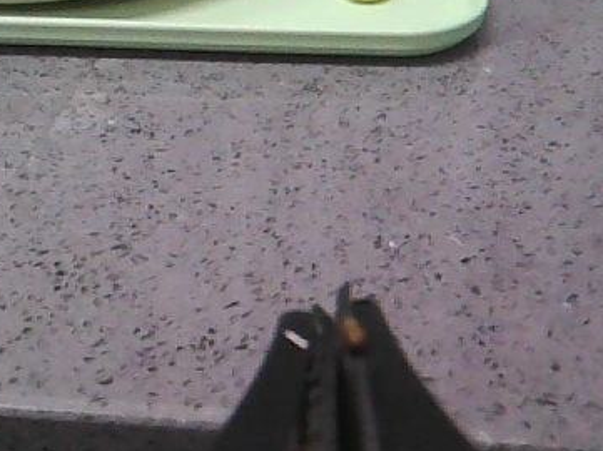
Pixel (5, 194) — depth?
0.245 meters
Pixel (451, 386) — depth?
0.185 meters
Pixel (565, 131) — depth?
0.265 meters
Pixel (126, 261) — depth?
0.220 meters
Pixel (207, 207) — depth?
0.238 meters
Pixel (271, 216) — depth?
0.234 meters
